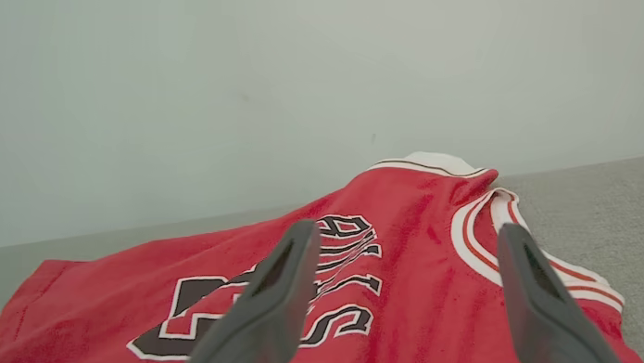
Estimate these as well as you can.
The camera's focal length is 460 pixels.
the surface at (403, 107) depth (from camera) (cm): 57
additional distance the surface at (332, 17) beyond the garment at (416, 356) (cm): 32
the surface at (452, 185) depth estimate (cm): 36
nearest to cam (the surface at (112, 95)|the surface at (333, 274)): surface at (333, 274)
depth at the surface at (380, 261) (cm): 29
the surface at (537, 330) observed depth (cm): 8
